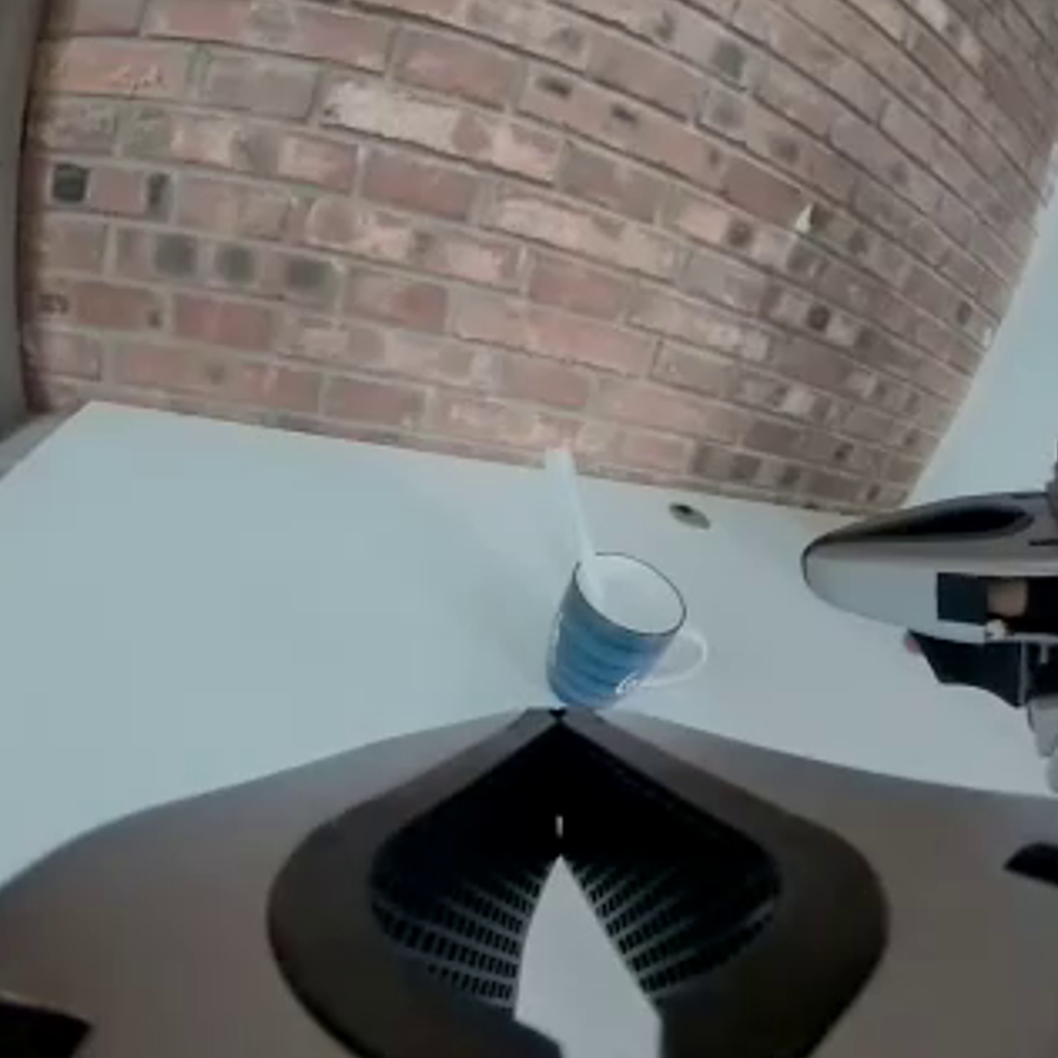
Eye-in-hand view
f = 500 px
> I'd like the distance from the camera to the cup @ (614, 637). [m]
0.280 m.
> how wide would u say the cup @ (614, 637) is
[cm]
9.0 cm.
